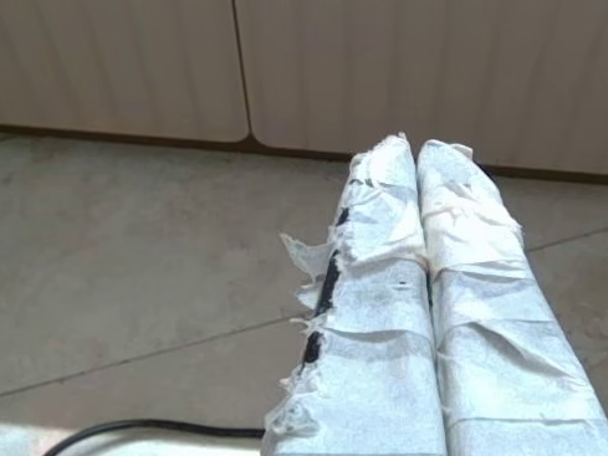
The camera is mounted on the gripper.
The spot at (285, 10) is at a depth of 30 inches.
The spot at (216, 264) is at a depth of 36 inches.
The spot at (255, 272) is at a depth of 35 inches.
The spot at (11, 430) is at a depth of 31 inches.
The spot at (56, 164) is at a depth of 39 inches.
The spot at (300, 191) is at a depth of 38 inches.
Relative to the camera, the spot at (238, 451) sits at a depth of 31 inches.
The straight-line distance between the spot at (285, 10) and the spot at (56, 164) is 15 inches.
